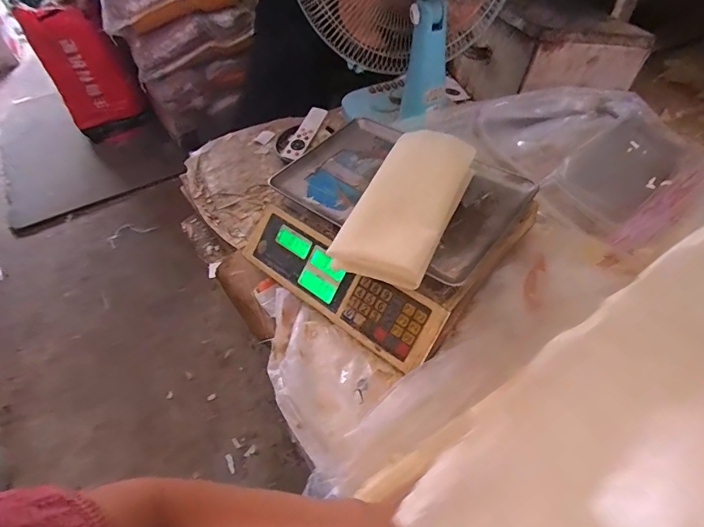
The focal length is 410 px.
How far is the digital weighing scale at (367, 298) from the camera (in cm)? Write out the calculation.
Edge pixels: (272, 175), (460, 315)
True size ≈ 35.6 cm
Size in pixels = √((460 − 272)² + (315 − 175)²) = 234 px
Depth = focal length × true size / size in pixels = 410 × 35.6 / 234 = 62.4 cm
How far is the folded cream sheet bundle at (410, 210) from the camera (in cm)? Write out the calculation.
Edge pixels: (440, 132), (369, 277)
True size ≈ 20.6 cm
Size in pixels = √((440 − 369)² + (277 − 132)²) = 161 px
Depth = focal length × true size / size in pixels = 410 × 20.6 / 161 = 52.5 cm
